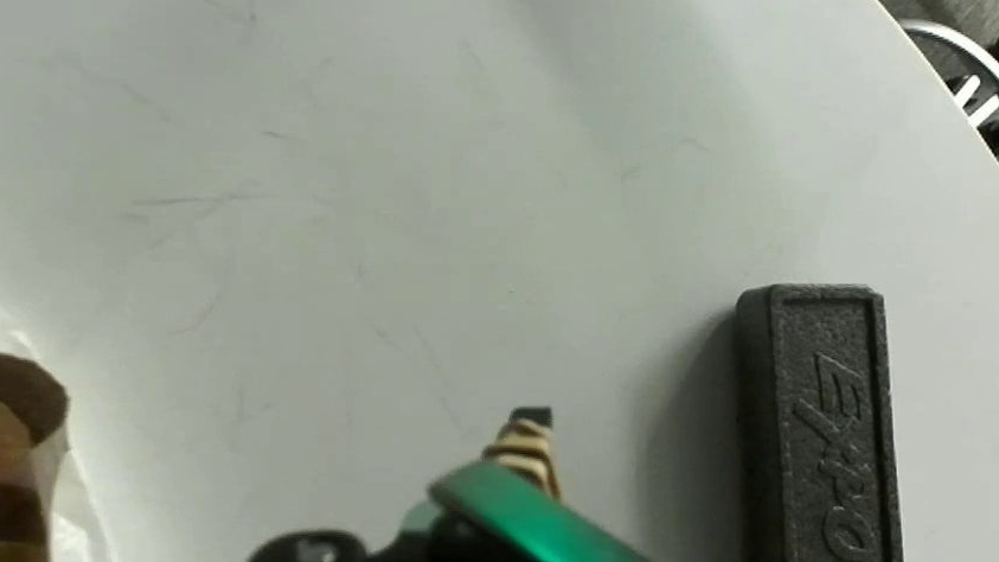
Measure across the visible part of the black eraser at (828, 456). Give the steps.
Actual size: about 5.6 cm
Endpoints: (743, 461), (893, 453)
Apparent size = sqrt((893 - 743)^2 + (461 - 453)^2) = 150 px
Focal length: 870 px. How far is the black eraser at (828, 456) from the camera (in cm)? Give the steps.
Depth = focal length * actual size / apparent size = 870 * 5.6 / 150 = 32.5 cm
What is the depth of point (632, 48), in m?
0.342
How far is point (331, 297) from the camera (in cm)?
29.6
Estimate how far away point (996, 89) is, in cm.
159.3
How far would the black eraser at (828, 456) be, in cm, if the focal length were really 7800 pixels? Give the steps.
Depth = focal length * actual size / apparent size = 7800 * 5.6 / 150 = 291.2 cm
